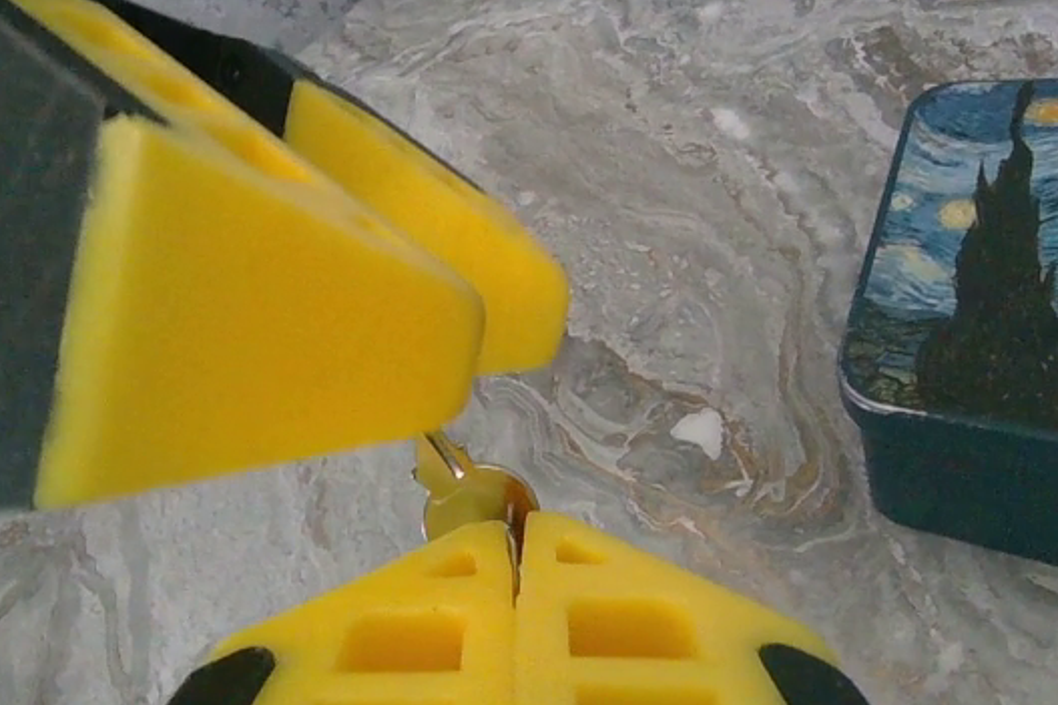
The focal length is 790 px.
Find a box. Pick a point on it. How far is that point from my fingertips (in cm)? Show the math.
Where the fingertips would meet: at (515, 561), depth ≈ 9.3 cm
Box: at (992, 358), depth ≈ 19.4 cm
Forward = object depth − fingertip depth = 19.4 − 9.3 = 10.1 cm
Right of the fingertips ≈ 12.0 cm
Down from the fingertips ≈ -1.2 cm
Straight-line distance = √(forward² + right² + down²) = √(10.1² + 12.0² + (-1.2)²) = 15.7 cm
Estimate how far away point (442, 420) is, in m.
0.08
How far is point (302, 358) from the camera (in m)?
0.07
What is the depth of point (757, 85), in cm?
41.8
